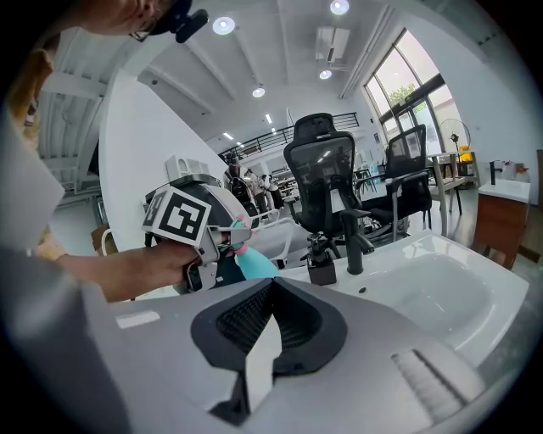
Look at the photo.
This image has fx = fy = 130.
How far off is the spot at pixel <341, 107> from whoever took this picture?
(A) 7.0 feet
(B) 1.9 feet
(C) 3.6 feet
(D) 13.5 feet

D

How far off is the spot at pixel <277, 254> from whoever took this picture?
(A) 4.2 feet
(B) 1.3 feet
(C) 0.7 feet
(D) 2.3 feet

D

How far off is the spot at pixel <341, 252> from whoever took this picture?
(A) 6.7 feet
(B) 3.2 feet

B

